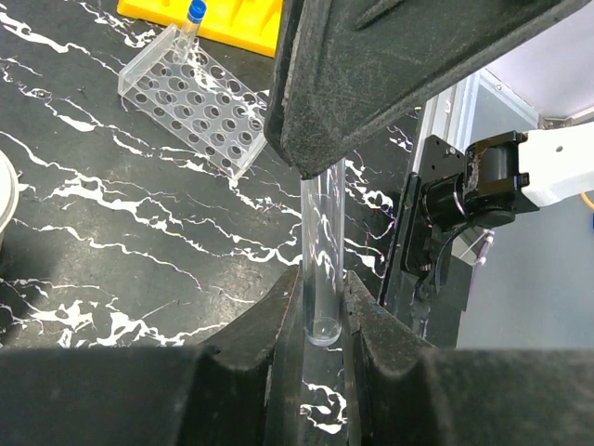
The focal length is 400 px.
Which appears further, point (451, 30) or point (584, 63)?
point (584, 63)

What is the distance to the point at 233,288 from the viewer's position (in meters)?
0.383

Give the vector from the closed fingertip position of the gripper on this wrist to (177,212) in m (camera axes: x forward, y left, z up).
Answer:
(0.227, 0.118, 0.029)

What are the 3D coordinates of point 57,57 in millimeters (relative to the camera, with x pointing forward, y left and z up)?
(361, 206, 143)

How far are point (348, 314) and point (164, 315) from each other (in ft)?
0.948

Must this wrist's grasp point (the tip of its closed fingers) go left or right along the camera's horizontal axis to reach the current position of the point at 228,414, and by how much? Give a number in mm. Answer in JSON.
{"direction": "left", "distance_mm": 18}

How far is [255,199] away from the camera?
16.23 inches

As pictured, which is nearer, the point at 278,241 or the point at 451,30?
the point at 451,30

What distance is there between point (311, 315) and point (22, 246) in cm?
29.1

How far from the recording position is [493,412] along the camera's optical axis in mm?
29

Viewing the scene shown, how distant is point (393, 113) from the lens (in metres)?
0.098

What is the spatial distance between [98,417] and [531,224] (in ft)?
2.269

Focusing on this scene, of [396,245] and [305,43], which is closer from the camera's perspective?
[305,43]

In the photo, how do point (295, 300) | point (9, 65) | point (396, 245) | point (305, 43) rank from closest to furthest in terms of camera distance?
point (305, 43) → point (295, 300) → point (9, 65) → point (396, 245)

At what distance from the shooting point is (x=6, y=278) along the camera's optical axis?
1.023ft

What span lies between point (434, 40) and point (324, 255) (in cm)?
6.3

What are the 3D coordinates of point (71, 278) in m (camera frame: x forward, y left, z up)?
(0.329, 0.178, -0.044)

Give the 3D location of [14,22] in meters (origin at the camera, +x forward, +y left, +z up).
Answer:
(0.353, 0.235, 0.167)

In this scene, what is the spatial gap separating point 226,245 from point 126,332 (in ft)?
0.367

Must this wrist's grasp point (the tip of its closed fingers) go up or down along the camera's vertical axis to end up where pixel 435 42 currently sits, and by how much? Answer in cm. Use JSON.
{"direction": "up", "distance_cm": 6.3}

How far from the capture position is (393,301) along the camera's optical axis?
459 mm

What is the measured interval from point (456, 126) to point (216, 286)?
416 mm

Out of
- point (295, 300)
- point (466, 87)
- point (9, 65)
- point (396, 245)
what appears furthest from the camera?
point (466, 87)

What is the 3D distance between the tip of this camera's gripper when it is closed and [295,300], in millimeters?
40

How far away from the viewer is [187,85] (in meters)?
0.401

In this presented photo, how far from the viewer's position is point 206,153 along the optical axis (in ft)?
1.299

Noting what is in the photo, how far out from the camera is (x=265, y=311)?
0.329 ft
